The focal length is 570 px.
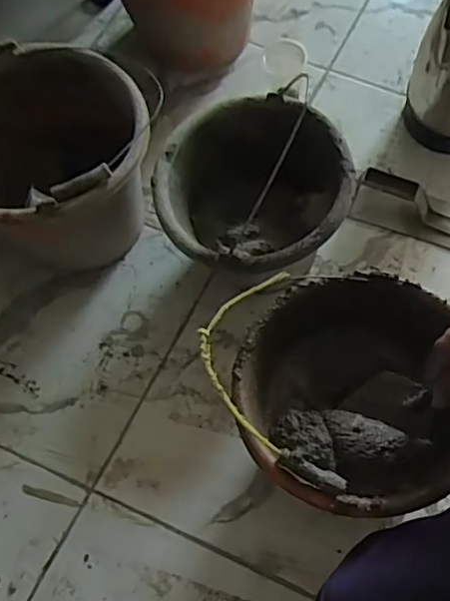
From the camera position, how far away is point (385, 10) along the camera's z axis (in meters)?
1.14

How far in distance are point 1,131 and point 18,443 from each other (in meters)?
0.45

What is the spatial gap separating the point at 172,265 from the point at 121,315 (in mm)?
115

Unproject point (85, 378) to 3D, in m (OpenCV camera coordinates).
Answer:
(-0.202, 0.123, 0.865)

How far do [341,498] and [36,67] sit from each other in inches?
28.55

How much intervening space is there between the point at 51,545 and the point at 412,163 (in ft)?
2.68

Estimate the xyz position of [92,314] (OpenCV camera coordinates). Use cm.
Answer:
(-19.7, 3.1, 91.0)

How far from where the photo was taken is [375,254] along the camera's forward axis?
891 millimetres

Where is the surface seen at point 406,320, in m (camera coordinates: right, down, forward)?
(0.214, 0.026, 0.651)

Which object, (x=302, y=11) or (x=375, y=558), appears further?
(x=302, y=11)

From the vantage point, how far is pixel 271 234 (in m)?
0.84

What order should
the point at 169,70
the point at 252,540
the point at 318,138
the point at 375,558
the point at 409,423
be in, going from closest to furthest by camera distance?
the point at 375,558 → the point at 409,423 → the point at 252,540 → the point at 318,138 → the point at 169,70

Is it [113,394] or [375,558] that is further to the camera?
[113,394]

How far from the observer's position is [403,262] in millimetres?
877

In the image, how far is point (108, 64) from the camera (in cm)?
86.5

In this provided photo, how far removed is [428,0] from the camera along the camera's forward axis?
3.697 ft

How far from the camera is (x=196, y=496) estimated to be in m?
0.75

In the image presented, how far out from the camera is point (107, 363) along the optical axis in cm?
87.2

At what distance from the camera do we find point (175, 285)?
923 millimetres

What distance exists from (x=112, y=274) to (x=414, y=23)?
71.3cm

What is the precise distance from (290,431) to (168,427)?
0.794 ft

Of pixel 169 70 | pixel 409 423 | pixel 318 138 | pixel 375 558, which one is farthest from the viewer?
pixel 169 70

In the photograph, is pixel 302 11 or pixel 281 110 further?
pixel 302 11
